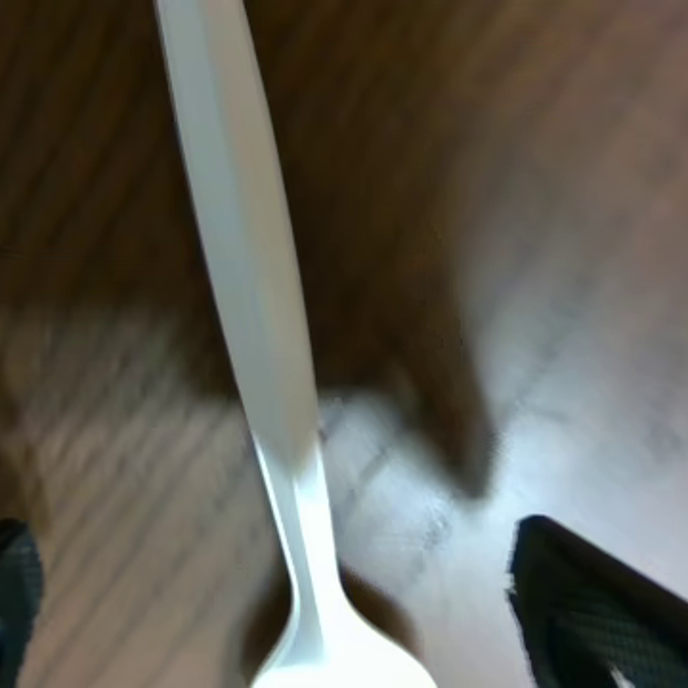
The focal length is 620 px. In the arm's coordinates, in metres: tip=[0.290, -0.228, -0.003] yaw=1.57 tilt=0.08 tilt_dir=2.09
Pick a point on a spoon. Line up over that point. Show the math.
Spoon: at (331, 650)
Going straight down, the gripper lands at: (259, 530)
Offset right in the picture ≈ 0.013 m
Offset up in the picture ≈ -0.024 m
Picture right, in the arm's axes = (cos(yaw), sin(yaw)) = (cos(1.57), sin(1.57)) = (0.001, 1.000)
Picture up, in the arm's axes = (-sin(yaw), cos(yaw)) = (-1.000, 0.001)
Move = offset right · picture right + offset up · picture up = 0.013 · (0.001, 1.000) + (-0.024) · (-1.000, 0.001) = (0.024, 0.013) m
Target = tip + move = (0.290, -0.228) + (0.024, 0.013) = (0.314, -0.215) m
Length of the move = √(0.024² + 0.013²) = 0.027 m
Lined up already (within 0.02 m)? 0.027 ≥ 0.02, so no
